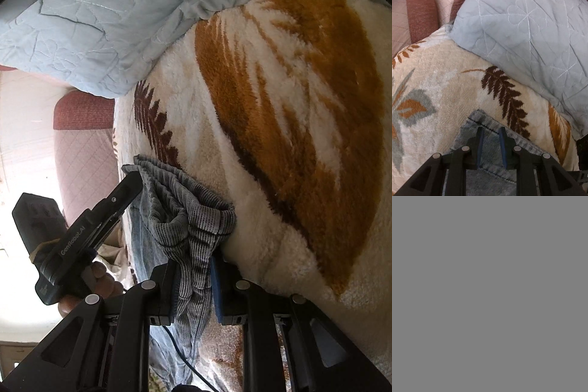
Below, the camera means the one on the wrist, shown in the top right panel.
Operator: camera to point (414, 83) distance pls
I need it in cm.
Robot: 12.1 centimetres
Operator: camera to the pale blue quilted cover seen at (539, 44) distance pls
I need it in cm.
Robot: 13.8 centimetres
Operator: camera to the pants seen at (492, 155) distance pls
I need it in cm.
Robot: 11.0 centimetres
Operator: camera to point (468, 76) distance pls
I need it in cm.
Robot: 15.7 centimetres
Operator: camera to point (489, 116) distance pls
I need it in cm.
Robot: 12.8 centimetres
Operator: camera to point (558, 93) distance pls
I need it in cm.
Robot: 17.6 centimetres
